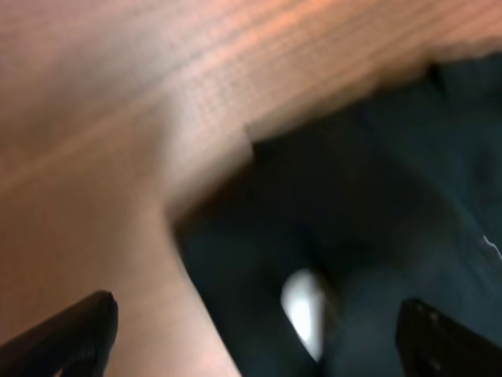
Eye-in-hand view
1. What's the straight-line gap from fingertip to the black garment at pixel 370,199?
Approximately 0.119m.
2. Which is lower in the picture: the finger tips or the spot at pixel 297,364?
The spot at pixel 297,364.
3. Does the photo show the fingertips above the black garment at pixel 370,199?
No.
